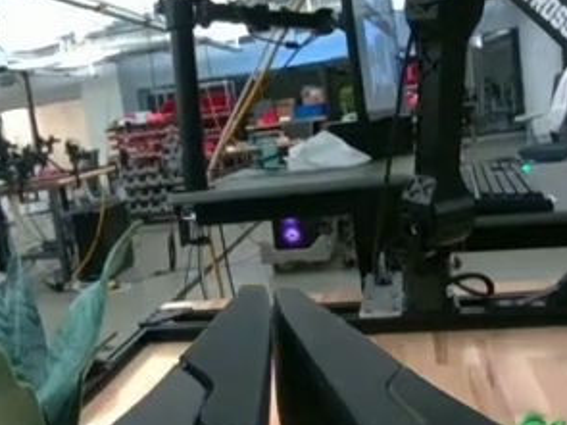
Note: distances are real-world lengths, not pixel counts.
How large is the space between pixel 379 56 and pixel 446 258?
588 millimetres

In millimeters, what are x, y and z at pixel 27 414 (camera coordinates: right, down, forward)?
(-120, 95, 281)

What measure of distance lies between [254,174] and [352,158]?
22.0 cm

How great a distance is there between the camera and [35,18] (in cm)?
484.4

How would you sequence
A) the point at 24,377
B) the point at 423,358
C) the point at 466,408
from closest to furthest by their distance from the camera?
1. the point at 466,408
2. the point at 24,377
3. the point at 423,358

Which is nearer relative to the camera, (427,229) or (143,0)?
(427,229)

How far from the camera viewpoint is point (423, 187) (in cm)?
72.1

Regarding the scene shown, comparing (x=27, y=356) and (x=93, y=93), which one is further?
(x=93, y=93)

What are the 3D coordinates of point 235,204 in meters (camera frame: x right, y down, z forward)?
(-0.095, -0.015, 1.192)

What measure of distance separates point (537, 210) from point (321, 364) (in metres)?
1.015

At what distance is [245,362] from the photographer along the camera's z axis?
0.075m

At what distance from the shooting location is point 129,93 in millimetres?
5052

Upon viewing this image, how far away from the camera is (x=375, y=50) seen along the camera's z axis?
120.5 cm

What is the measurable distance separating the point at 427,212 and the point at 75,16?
4.856 meters

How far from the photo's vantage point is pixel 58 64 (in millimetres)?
4992

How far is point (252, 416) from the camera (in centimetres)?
6.3

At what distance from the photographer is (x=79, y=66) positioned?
16.439ft

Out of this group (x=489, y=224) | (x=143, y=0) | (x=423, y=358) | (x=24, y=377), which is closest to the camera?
(x=24, y=377)

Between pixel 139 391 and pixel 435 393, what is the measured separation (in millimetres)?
664

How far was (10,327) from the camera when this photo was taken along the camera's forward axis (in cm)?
36.0

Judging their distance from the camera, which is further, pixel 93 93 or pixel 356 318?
pixel 93 93

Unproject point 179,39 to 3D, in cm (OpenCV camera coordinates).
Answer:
(-20.1, -33.2, 117.6)

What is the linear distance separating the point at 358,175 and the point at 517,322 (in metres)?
0.468
